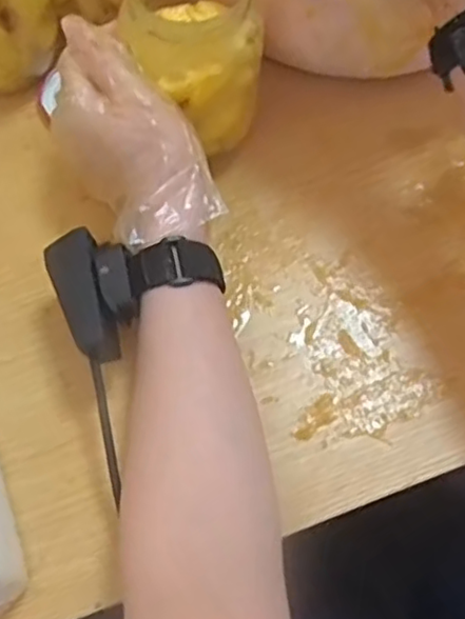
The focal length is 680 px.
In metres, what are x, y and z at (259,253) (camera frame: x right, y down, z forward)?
(0.017, -0.035, 0.431)

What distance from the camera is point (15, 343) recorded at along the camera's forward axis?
40.4 centimetres

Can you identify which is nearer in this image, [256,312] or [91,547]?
[91,547]

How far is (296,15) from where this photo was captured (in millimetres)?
420

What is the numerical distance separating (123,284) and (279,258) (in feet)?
0.384

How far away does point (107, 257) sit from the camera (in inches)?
14.00

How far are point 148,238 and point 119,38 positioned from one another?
0.387 feet

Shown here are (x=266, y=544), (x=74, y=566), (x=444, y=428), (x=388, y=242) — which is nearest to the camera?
(x=266, y=544)

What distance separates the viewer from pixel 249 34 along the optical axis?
0.385m

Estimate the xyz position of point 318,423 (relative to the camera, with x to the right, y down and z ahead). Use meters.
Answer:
(0.048, 0.065, 0.387)

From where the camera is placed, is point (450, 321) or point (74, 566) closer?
point (74, 566)

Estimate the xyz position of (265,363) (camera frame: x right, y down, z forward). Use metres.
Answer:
(0.019, 0.032, 0.400)

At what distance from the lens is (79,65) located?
38.5 centimetres

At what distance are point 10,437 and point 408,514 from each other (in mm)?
310

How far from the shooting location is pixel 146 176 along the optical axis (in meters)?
0.374

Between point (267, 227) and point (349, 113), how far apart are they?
0.338ft

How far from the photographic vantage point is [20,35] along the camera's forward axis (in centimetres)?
43.2

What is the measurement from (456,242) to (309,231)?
0.091m

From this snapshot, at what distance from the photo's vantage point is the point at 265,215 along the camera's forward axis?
44.6 cm

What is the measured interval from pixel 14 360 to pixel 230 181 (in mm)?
179

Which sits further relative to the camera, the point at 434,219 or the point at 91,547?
the point at 434,219

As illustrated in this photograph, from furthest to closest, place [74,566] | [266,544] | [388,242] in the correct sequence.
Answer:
1. [388,242]
2. [74,566]
3. [266,544]

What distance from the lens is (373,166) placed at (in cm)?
46.1
